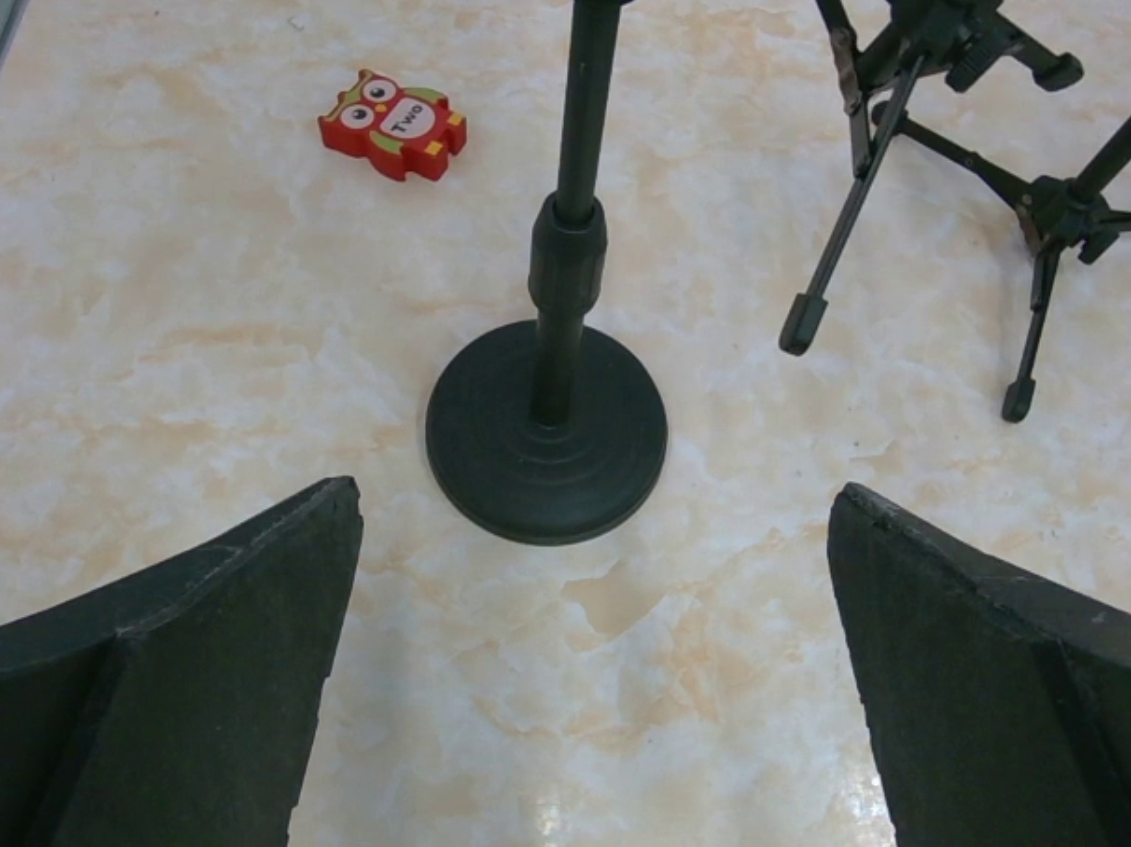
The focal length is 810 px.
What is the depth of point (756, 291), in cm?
42.7
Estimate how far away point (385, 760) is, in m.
0.306
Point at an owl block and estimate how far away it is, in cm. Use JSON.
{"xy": [389, 124], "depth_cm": 43.5}
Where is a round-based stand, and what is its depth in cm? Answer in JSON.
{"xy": [547, 484], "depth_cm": 34.8}
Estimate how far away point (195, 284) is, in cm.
39.7
